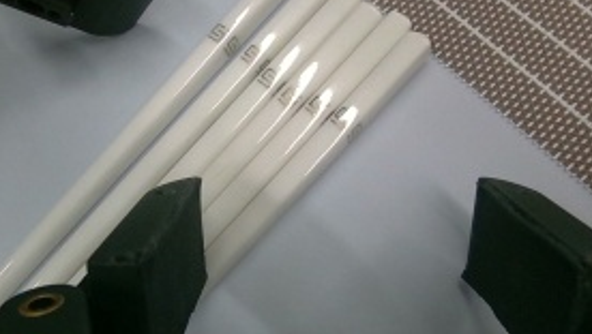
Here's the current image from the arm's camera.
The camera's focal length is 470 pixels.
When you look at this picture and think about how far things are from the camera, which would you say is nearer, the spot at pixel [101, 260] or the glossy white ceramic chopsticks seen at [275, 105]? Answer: Going with the spot at pixel [101, 260].
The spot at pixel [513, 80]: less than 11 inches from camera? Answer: yes
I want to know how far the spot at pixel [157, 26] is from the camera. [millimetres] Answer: Somewhere near 136 millimetres.
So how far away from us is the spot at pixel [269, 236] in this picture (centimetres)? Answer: 11.3 centimetres.
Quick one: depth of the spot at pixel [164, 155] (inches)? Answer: 4.6 inches from the camera.
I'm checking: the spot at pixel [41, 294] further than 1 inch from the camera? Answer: yes
